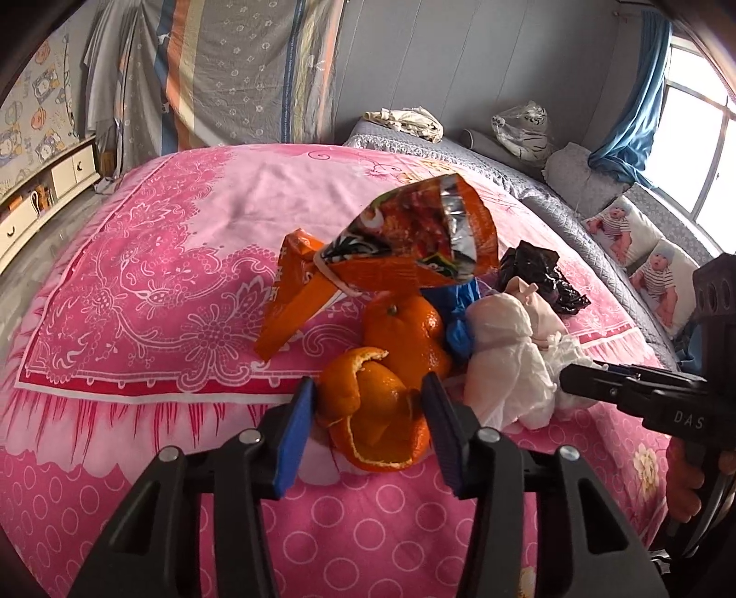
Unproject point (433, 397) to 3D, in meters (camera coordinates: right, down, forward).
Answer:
(0.025, 0.032, 0.103)

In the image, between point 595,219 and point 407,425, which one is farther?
point 595,219

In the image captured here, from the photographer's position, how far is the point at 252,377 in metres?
0.136

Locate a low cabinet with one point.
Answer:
[42,184]

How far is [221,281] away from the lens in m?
0.178

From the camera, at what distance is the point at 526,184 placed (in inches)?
55.02

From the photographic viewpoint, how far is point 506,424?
130 mm

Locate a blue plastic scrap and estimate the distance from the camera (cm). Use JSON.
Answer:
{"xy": [460, 322], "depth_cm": 14.7}

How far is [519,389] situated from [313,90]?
181.3 centimetres

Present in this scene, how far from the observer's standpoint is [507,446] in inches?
2.67

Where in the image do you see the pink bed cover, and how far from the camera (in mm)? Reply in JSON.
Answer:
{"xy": [138, 285], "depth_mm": 155}

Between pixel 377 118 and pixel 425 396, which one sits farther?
pixel 377 118

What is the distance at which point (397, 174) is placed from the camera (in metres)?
0.405

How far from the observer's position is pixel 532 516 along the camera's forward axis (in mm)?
98

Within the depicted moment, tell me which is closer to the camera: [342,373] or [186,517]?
[186,517]

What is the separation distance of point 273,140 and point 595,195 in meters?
2.127

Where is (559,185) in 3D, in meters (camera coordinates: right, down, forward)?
(1.442, -0.962, 1.624)

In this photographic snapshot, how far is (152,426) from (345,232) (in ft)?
0.440

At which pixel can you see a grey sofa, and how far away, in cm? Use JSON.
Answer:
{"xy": [575, 198], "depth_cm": 146.1}

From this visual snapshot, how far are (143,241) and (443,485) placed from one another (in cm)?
28.8

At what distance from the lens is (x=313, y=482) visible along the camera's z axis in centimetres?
10.6

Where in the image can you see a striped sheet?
(230, 69)

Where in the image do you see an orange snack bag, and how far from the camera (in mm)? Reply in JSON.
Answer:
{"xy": [405, 244], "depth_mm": 110}
